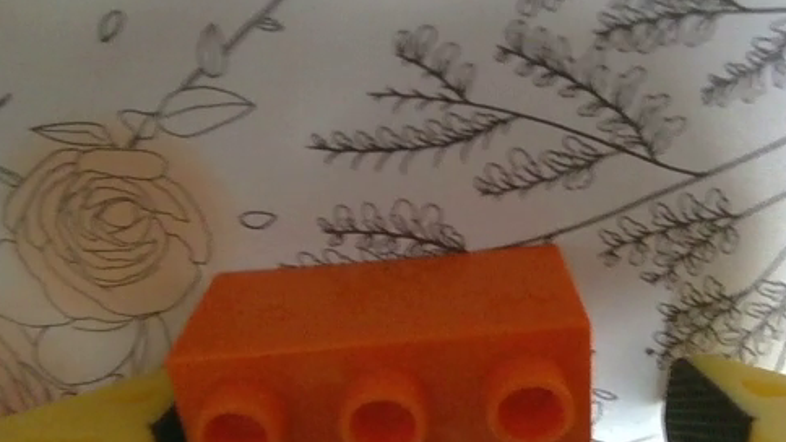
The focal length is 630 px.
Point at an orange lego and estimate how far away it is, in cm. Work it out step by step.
Position in the image: (374, 403)
Opposite edges: (176, 395), (588, 395)
Apparent span = 588 - 176 = 412 px
Real span ≈ 4.6 cm
Depth = focal length × real span / apparent span = 630 × 4.6 / 412 = 7.0 cm
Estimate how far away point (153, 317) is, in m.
0.09
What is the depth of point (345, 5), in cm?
7.6
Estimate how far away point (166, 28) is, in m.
0.08
